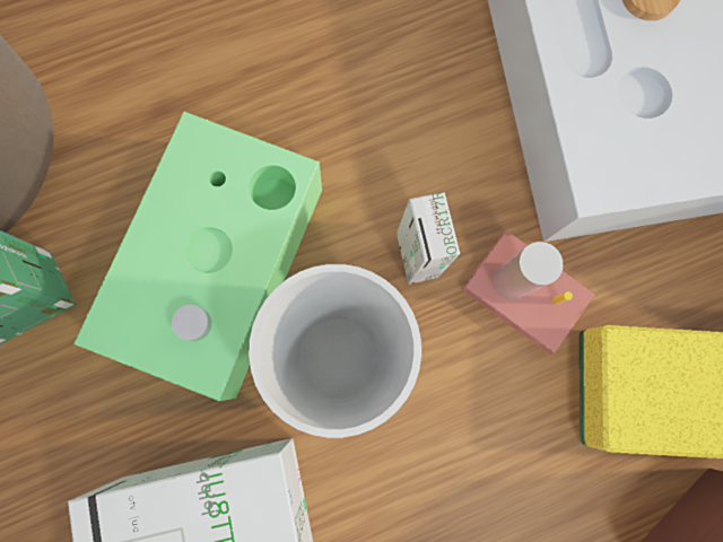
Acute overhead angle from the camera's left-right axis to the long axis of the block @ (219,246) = 69°
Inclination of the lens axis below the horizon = 79°
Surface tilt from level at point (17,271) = 90°
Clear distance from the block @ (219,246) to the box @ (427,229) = 0.05 m
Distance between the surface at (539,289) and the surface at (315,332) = 0.13 m
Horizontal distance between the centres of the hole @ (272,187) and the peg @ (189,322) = 0.08 m
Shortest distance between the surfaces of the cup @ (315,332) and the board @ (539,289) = 0.06 m
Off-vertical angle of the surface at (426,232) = 89°
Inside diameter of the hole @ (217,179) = 0.01 m
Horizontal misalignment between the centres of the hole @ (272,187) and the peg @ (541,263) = 0.14 m
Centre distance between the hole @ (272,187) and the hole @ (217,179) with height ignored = 0.03 m
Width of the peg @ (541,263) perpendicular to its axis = 0.02 m
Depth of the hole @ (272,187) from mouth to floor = 0.02 m
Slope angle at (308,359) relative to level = 0°
